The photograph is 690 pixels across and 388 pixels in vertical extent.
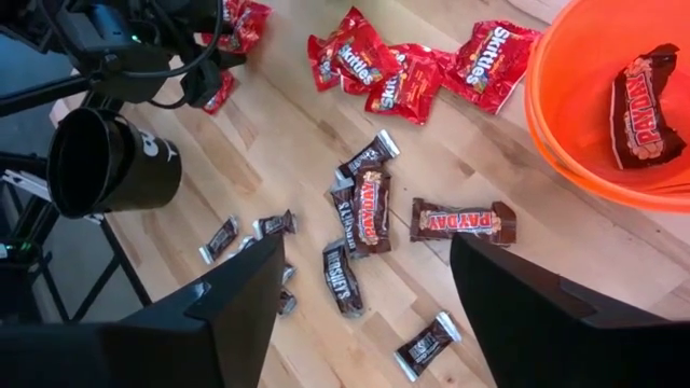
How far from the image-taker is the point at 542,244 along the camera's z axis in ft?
1.008

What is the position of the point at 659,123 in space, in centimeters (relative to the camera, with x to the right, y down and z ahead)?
(22.9, -4.9, 25.1)

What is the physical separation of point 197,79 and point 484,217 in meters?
0.334

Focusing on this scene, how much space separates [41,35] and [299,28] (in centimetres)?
26.2

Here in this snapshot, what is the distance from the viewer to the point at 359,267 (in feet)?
1.259

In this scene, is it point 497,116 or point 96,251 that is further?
point 96,251

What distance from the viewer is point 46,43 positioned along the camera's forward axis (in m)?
0.295

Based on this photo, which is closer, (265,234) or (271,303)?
(271,303)

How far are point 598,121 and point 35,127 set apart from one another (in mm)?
3148

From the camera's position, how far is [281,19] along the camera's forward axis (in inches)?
18.09

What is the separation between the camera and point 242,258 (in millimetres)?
86

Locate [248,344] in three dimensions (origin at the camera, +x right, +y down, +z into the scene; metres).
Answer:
(-0.021, 0.033, 0.075)

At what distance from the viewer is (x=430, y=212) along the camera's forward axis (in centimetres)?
33.7

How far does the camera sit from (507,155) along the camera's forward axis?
0.325 metres

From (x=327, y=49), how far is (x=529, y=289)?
0.388m

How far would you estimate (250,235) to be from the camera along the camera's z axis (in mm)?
455
